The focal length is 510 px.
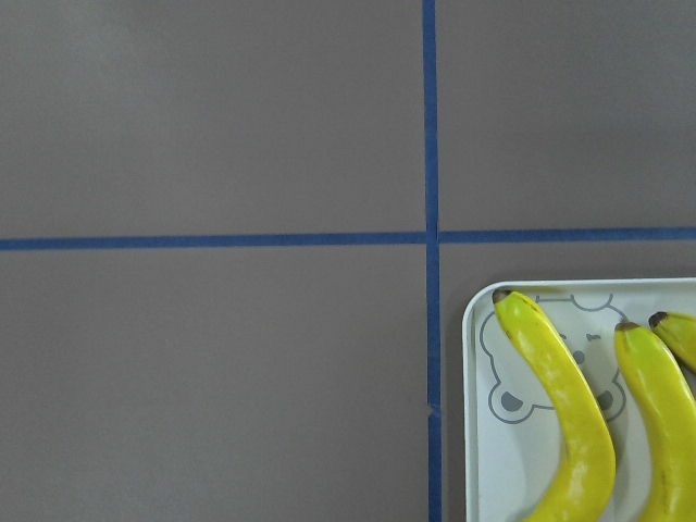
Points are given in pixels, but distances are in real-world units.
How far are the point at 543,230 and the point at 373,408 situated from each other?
0.627ft

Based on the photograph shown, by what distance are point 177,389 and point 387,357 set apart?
0.171 m

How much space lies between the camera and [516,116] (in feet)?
1.286

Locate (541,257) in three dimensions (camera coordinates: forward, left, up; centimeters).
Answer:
(39.0, -14.8, 0.5)

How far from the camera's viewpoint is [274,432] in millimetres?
402

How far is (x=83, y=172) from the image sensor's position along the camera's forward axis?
415 mm

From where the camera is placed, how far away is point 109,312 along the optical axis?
1.352 feet

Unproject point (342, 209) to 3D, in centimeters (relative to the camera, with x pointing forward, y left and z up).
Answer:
(40.0, 0.5, 4.3)

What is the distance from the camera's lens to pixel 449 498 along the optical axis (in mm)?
393

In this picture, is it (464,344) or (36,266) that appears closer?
(464,344)

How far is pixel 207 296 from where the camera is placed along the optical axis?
40.7cm

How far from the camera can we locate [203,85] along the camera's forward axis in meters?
0.409

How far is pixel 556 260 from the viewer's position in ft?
1.279

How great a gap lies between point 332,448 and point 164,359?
0.152 metres

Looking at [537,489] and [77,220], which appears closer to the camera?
[537,489]

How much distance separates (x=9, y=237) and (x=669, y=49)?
0.547 metres

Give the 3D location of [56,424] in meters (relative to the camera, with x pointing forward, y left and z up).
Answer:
(0.414, 0.240, -0.132)

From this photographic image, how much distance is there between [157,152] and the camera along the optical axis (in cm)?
41.1

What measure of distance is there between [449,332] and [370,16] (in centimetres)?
25.6

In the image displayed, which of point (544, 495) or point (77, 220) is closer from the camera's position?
point (544, 495)

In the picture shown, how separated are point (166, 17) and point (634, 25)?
0.369 meters
